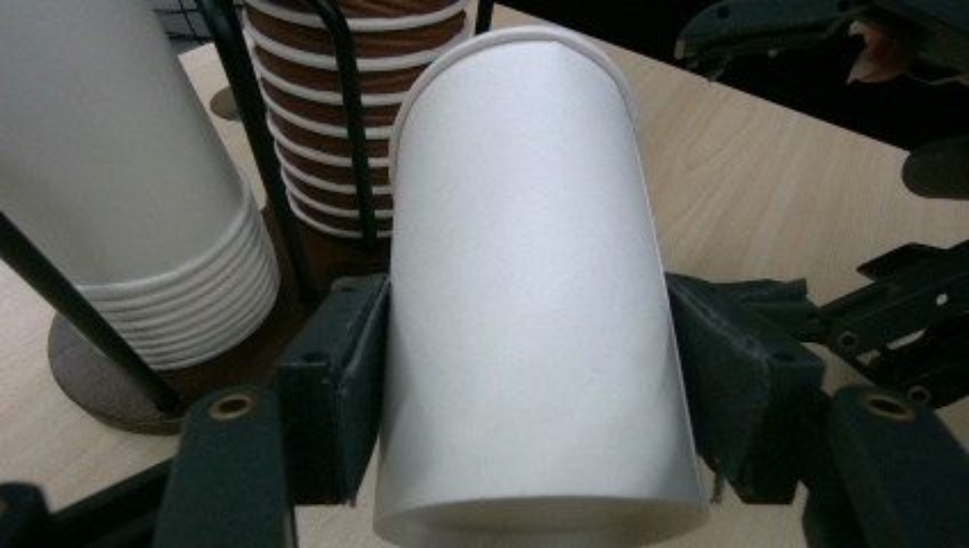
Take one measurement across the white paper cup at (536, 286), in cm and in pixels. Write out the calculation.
True size ≈ 4.8 cm
Opposite edges: (391, 286), (666, 286)
Size in pixels = 666 − 391 = 275 px
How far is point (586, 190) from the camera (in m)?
0.082
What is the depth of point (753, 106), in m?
0.370
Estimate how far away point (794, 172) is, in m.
0.323
